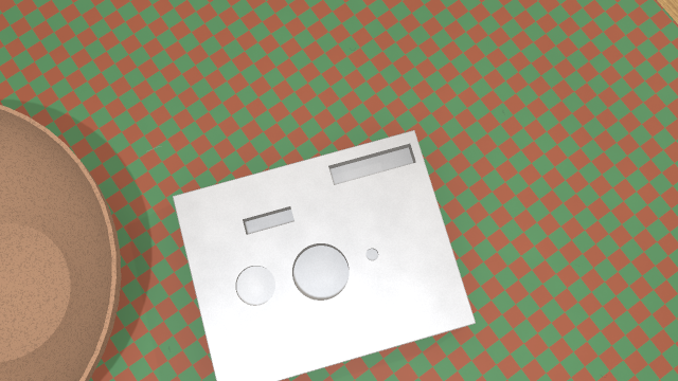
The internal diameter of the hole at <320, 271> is 0.03 m.
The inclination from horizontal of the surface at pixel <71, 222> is 46°.
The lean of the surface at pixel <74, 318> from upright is 47°.
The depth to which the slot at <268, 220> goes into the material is 0.01 m.
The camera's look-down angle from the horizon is 78°.
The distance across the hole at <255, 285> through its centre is 0.02 m.
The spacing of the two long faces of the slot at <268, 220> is 0.01 m.
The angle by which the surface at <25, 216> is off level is 42°.
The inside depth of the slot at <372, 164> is 0.01 m.
